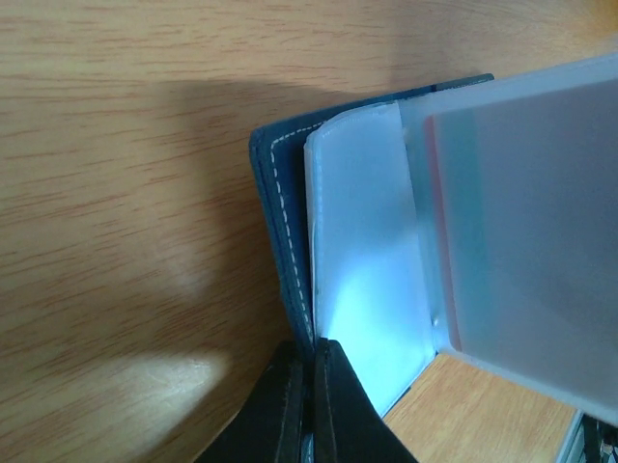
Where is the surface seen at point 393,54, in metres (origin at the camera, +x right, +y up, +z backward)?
(0.030, 0.060, -0.130)

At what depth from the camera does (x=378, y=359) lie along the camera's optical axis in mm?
113

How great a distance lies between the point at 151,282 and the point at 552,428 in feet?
1.045

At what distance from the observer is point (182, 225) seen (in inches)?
3.23

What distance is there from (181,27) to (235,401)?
87mm

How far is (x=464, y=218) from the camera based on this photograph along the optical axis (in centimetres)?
11.2

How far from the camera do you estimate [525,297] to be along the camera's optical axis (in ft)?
0.350

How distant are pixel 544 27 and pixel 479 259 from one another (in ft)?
0.662

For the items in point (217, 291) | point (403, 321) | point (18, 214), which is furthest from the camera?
point (403, 321)

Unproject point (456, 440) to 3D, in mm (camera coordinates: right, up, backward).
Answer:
(69, -98, -172)

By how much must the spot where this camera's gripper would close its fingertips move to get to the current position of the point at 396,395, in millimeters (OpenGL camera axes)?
(30, -23, -33)

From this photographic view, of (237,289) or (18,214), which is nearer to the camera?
(18,214)

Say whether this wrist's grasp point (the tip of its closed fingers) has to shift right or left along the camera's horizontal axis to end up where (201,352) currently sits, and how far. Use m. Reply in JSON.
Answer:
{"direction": "left", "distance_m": 0.024}

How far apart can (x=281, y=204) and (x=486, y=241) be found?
0.067 meters

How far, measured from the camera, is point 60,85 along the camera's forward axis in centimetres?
6.6

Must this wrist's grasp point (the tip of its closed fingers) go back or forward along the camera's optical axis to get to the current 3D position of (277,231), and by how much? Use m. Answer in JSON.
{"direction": "back", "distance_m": 0.018}

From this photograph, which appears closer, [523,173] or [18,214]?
[18,214]

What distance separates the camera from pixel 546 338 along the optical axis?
0.350ft

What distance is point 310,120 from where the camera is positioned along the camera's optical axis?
84 millimetres

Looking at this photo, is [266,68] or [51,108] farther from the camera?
[266,68]

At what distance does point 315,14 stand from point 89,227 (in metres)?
0.082

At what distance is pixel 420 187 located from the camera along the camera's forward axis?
11.7 centimetres

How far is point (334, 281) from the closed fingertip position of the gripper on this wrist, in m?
0.022

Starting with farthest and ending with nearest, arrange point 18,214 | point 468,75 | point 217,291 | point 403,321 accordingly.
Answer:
point 468,75, point 403,321, point 217,291, point 18,214

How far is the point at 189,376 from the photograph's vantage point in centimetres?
8.4

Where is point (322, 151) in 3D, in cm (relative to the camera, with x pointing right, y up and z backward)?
(0.3, 1.7, -8.2)
